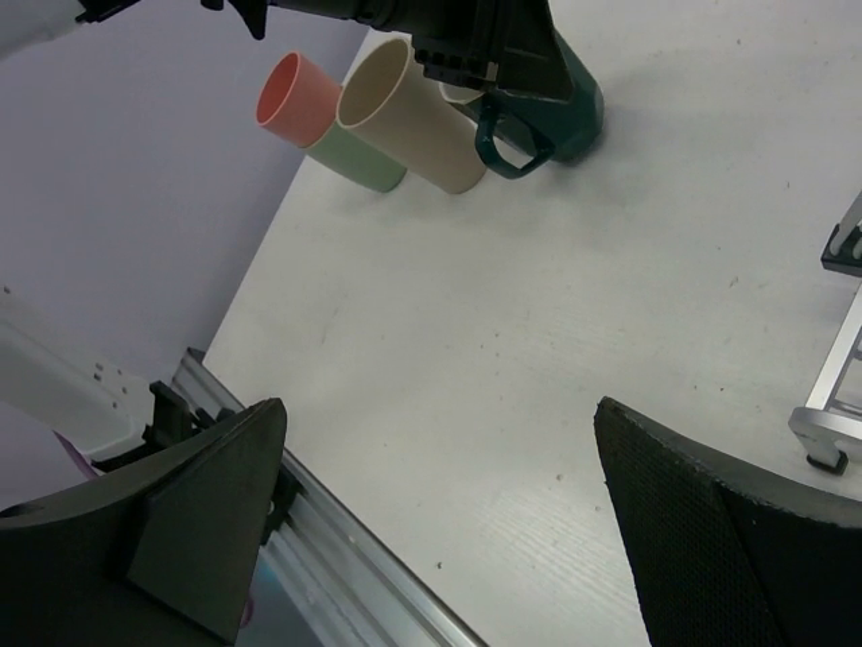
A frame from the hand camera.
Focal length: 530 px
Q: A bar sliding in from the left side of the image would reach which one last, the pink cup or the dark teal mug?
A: the dark teal mug
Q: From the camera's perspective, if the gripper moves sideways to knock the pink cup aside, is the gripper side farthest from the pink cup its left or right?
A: right
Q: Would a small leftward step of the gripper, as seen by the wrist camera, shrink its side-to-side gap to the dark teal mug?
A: no
